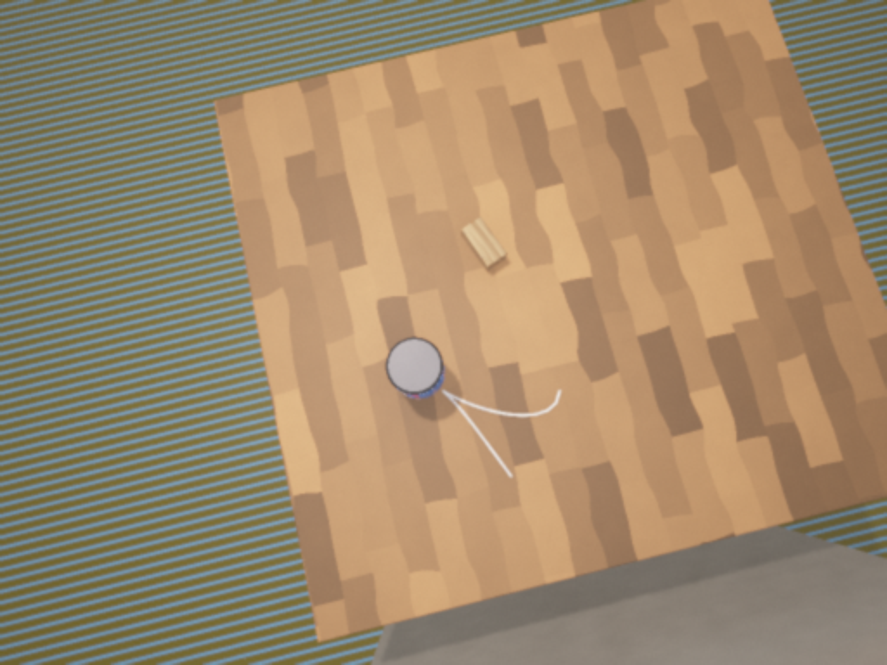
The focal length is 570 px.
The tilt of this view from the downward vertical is 10°.
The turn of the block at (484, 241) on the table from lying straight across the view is 56°.
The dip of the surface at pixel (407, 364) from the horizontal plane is 0°.
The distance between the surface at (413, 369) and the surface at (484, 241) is 23.0 cm.
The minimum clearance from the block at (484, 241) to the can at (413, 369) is 14.5 cm.
